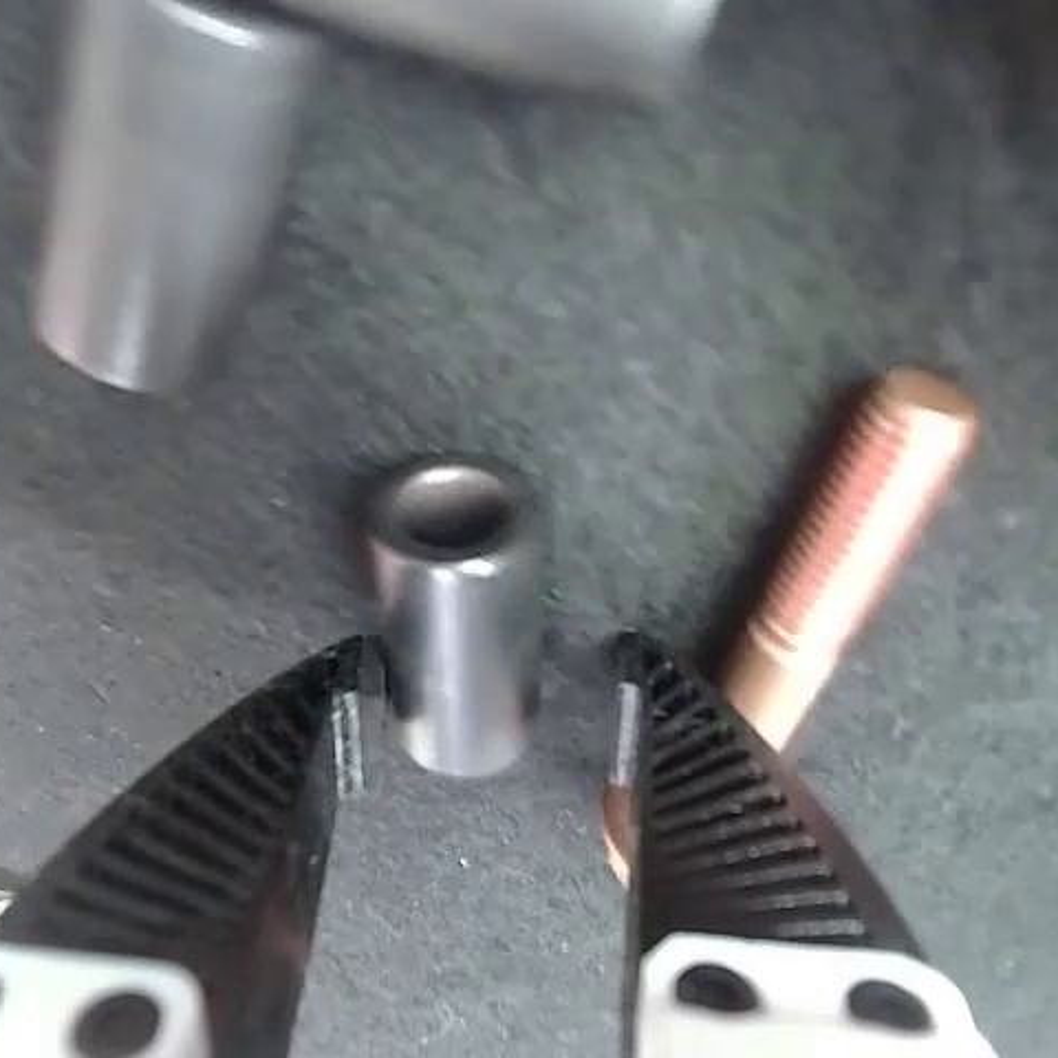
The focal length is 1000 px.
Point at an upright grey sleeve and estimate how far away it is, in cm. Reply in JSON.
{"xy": [452, 607], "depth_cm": 11.4}
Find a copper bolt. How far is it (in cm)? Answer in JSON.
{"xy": [845, 552], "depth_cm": 10.8}
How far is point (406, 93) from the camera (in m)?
0.09
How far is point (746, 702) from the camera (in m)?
0.12
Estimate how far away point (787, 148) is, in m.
0.09
